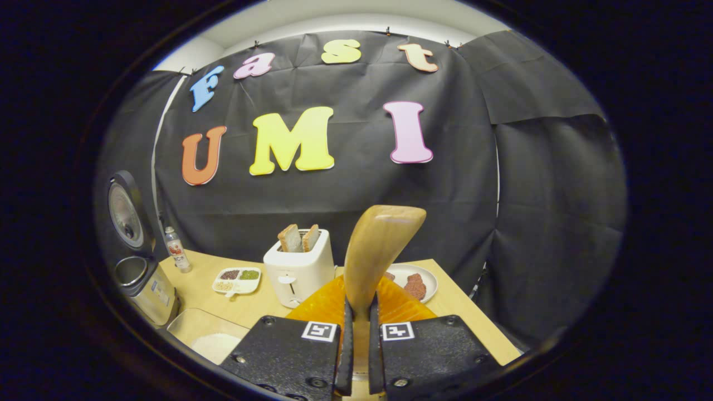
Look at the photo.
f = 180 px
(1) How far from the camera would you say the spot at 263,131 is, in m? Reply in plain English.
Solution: The distance from the camera to the spot at 263,131 is 0.619 m.
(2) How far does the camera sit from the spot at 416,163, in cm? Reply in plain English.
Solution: The distance from the camera to the spot at 416,163 is 65.1 cm.
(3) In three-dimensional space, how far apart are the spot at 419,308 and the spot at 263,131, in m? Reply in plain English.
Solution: The 3D distance between the spot at 419,308 and the spot at 263,131 comes to 0.804 m.
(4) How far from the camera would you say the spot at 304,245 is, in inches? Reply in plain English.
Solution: From where the picture was taken, the spot at 304,245 is about 14.7 in away.
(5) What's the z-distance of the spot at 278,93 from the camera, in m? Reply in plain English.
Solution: Measured from the camera, the spot at 278,93 is 0.602 m away.
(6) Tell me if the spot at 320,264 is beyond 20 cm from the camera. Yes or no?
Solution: yes
